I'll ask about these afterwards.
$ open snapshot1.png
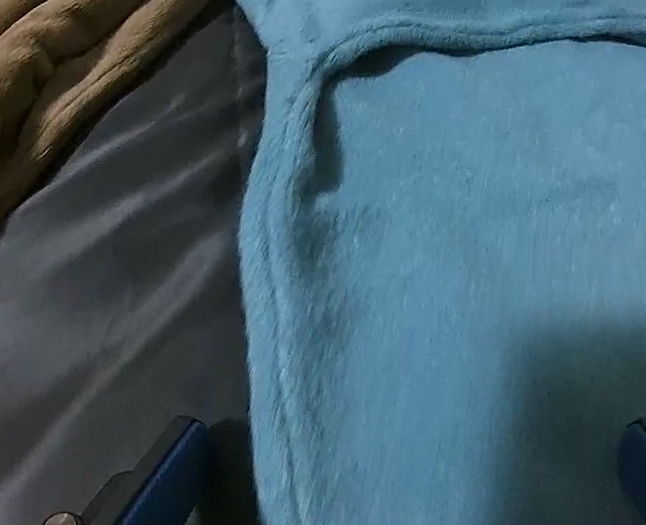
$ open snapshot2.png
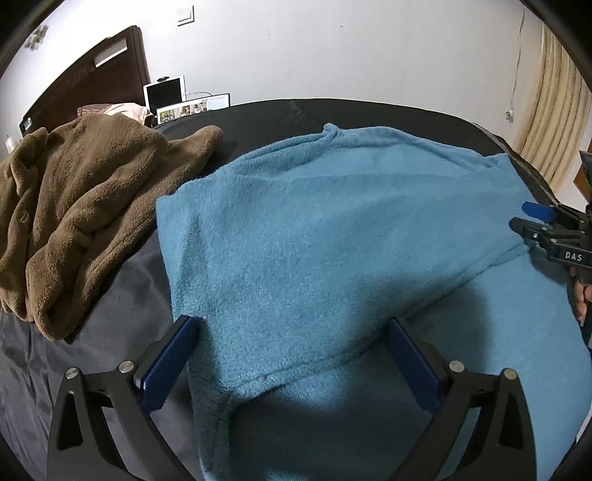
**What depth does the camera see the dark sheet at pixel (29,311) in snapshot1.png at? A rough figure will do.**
About 146 mm.

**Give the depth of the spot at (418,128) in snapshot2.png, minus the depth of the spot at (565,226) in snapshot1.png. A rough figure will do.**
193 mm.

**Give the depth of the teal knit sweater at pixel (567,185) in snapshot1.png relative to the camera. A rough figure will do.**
About 147 mm.

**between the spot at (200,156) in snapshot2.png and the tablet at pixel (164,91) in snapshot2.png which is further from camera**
The tablet at pixel (164,91) in snapshot2.png.

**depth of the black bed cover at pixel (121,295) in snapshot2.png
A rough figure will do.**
About 134 mm.

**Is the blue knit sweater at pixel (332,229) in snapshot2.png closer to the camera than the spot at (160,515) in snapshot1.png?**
No.

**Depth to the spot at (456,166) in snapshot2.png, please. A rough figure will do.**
About 222 mm.

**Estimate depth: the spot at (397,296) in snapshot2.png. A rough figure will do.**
About 114 mm.

